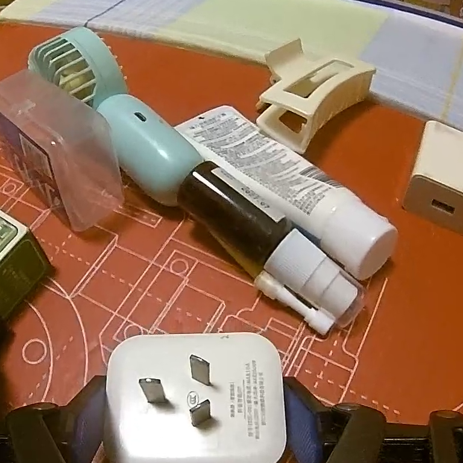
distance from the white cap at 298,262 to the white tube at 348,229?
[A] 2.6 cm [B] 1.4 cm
A

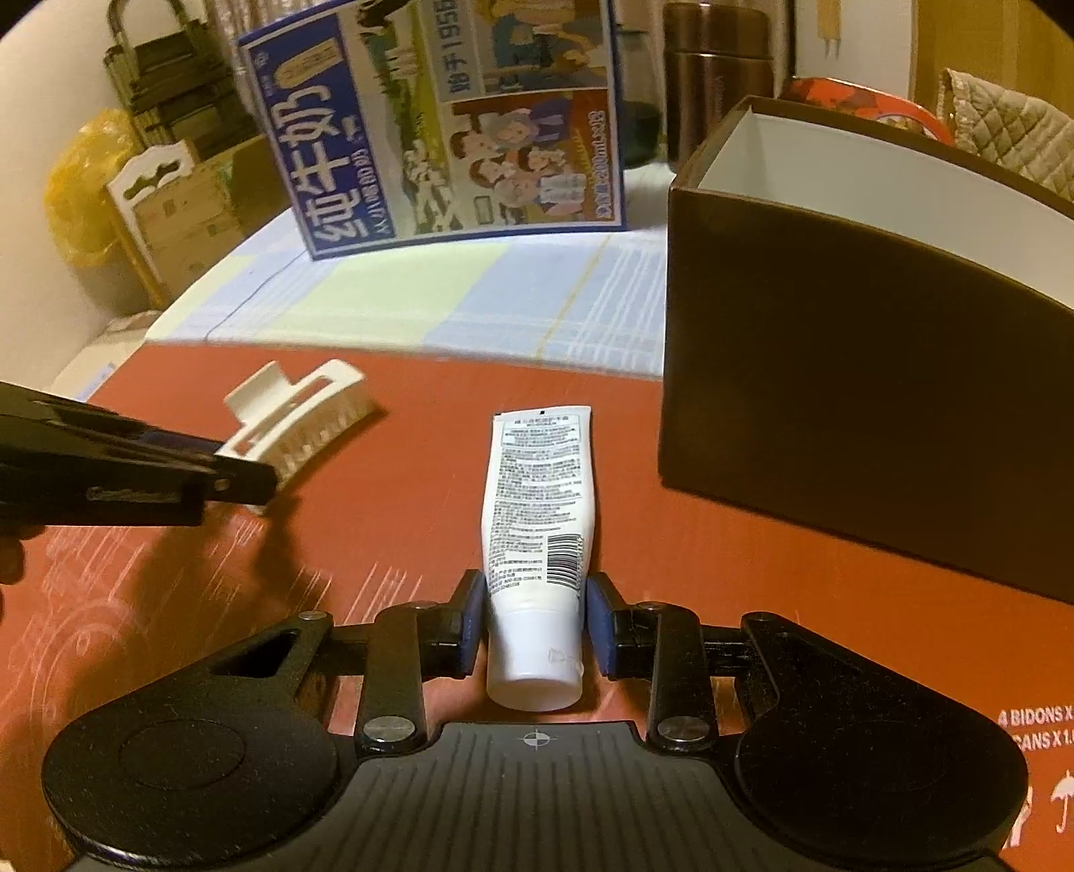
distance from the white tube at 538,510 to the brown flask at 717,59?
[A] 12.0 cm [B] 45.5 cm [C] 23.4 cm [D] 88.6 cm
B

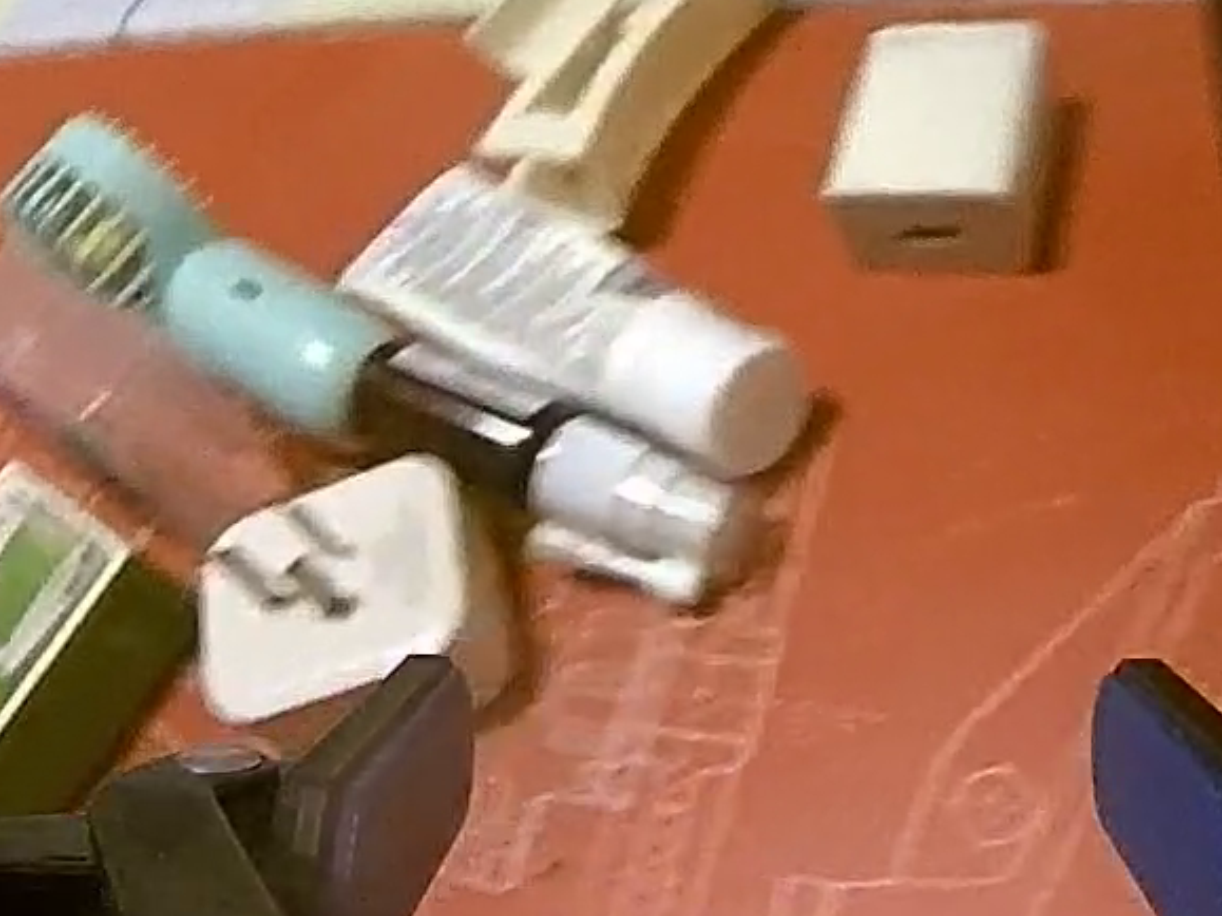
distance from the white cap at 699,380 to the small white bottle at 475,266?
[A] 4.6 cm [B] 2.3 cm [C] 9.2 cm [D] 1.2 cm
C

